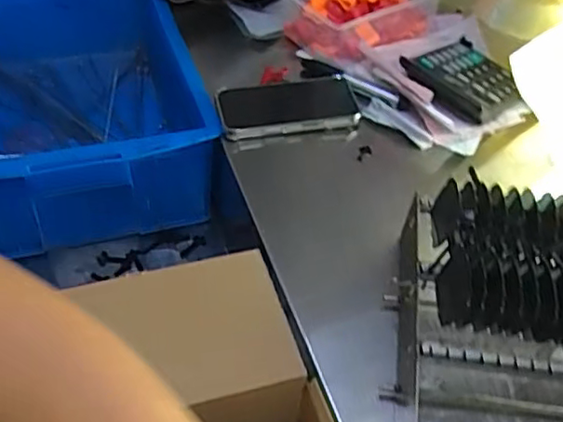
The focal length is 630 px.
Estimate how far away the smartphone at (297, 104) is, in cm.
68.1
